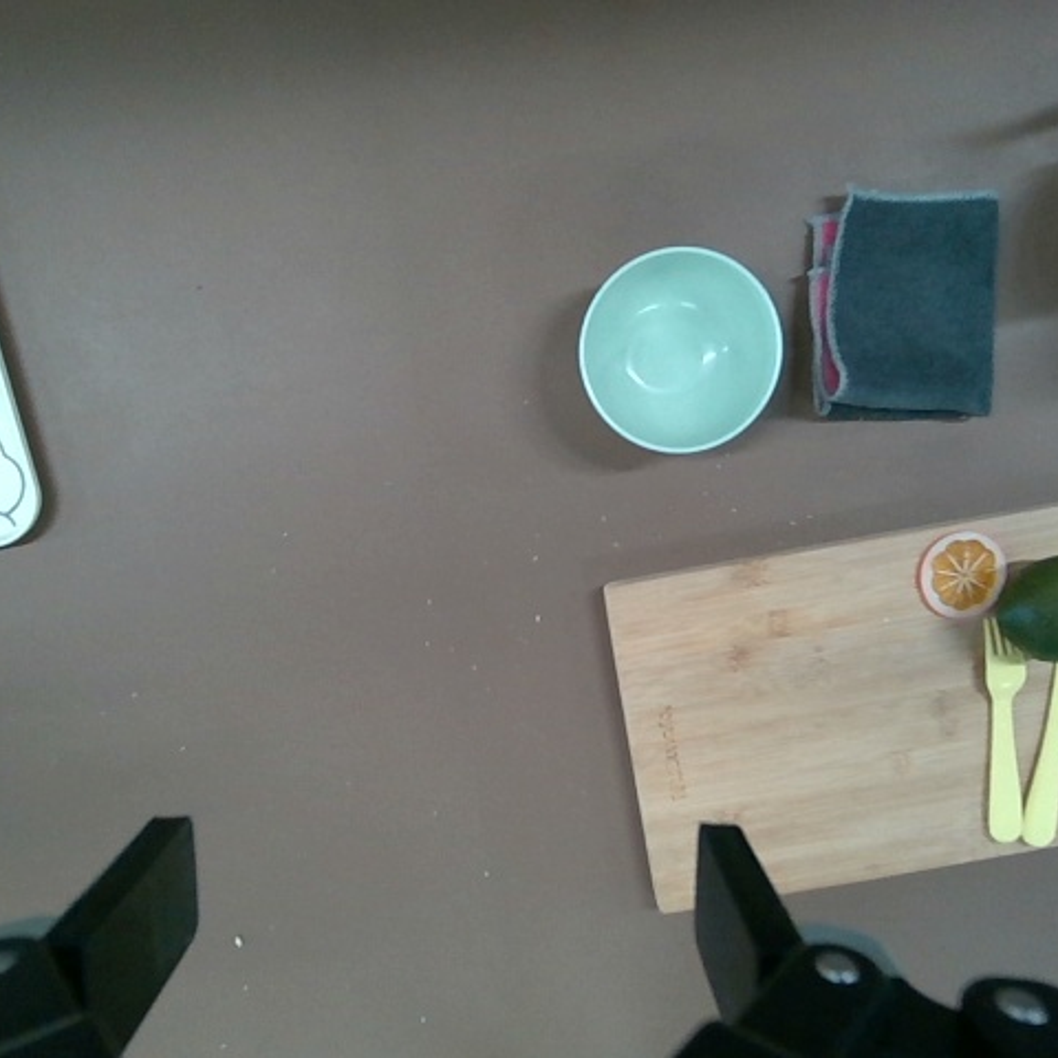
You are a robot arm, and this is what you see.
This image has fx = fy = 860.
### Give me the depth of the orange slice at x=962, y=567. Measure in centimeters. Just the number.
55.2

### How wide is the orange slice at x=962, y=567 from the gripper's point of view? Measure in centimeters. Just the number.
5.5

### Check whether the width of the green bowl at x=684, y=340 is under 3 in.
no

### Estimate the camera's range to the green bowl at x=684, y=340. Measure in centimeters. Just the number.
53.7

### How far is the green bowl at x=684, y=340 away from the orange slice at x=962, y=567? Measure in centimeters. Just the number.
23.4

